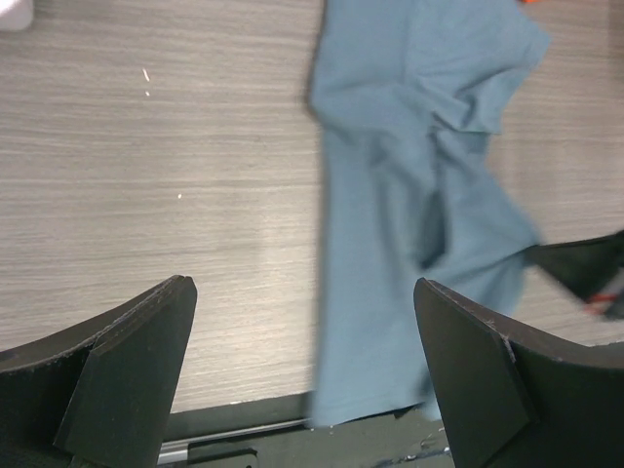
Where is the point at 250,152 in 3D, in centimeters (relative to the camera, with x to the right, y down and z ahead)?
(-6.4, -8.6, 39.3)

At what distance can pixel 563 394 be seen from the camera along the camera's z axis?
63 millimetres

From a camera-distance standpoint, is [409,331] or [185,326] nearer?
[185,326]

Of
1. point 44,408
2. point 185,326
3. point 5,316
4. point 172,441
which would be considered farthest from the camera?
point 172,441

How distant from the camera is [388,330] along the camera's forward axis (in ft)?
1.432

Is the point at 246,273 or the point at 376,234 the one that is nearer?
the point at 246,273

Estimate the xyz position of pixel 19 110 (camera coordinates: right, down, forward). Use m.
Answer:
(-0.260, -0.112, 0.336)

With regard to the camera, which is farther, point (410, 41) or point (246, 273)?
point (410, 41)

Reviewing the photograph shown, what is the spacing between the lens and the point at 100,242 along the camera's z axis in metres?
0.358

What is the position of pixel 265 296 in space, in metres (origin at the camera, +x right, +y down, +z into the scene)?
(-0.050, 0.064, 0.403)

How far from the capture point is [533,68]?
48.6cm

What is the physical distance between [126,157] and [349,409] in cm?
35.5

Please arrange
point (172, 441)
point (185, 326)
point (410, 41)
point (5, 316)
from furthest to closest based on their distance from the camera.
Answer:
point (410, 41) → point (172, 441) → point (5, 316) → point (185, 326)

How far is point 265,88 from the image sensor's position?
39.5 centimetres

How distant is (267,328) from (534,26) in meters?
0.498

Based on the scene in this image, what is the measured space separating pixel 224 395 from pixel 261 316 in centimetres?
9.0

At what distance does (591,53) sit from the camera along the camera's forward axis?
1.679ft

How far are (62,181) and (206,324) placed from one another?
18.9 cm

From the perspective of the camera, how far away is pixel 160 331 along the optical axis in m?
0.113

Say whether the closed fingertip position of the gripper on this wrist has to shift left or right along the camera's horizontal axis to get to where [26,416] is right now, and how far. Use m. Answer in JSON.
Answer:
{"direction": "left", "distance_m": 0.042}

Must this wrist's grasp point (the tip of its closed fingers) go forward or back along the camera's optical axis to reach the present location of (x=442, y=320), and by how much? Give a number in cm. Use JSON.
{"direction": "back", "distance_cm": 3.0}

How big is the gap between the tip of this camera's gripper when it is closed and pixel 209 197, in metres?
0.261

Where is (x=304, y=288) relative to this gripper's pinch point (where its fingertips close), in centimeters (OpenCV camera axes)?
(-0.6, 3.8, 26.4)

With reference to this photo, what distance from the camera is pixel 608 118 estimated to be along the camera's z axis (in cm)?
52.4

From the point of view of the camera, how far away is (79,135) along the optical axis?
0.350 m

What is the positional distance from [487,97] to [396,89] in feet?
0.392

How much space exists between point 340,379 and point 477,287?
0.657ft
